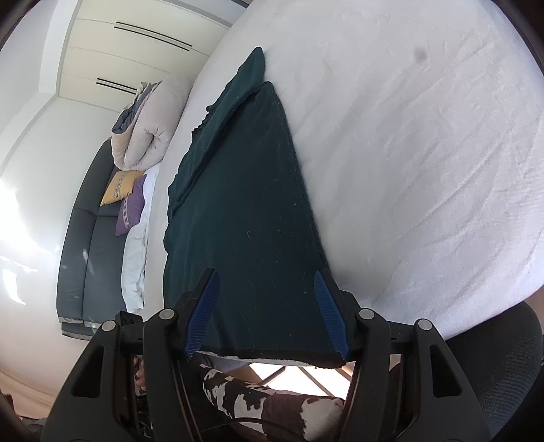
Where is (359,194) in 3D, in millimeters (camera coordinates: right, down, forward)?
(73, -22, 158)

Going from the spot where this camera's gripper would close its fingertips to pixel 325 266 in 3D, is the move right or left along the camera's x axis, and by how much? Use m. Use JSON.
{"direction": "right", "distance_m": 0.045}

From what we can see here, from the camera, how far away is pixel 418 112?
11.2cm

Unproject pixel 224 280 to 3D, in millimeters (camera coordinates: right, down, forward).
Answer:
(-62, 83, 285)

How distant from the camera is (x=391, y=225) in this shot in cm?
13.0

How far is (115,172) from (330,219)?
2.523 metres

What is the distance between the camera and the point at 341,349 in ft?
0.219

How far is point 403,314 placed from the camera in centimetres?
11.0

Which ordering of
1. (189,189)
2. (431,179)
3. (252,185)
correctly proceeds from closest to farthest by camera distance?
1. (431,179)
2. (252,185)
3. (189,189)

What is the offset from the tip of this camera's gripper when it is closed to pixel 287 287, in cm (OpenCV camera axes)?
(1.7, 2.6, 6.2)

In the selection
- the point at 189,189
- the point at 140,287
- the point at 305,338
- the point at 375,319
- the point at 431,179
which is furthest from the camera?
the point at 140,287

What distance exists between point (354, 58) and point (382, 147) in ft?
0.455

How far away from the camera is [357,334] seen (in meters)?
0.069

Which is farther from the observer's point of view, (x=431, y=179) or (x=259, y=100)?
(x=259, y=100)

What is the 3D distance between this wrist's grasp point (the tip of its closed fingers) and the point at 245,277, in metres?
0.124

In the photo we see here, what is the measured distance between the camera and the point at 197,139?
615 mm

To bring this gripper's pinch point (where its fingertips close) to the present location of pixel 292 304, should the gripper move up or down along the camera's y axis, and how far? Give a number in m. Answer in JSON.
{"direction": "down", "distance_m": 0.039}

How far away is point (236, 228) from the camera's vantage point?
0.951 ft

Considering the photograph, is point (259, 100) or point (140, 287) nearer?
point (259, 100)

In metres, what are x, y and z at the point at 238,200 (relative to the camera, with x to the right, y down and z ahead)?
(-0.043, -0.031, 0.302)

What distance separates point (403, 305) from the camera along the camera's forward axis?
0.365 feet

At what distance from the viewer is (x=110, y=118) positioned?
2209 millimetres

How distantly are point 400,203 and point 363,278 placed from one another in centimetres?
6.0

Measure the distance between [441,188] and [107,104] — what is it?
145.13 inches

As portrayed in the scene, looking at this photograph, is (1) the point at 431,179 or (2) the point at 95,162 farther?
(2) the point at 95,162

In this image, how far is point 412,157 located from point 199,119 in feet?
2.498

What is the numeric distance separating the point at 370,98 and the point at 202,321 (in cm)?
21.5
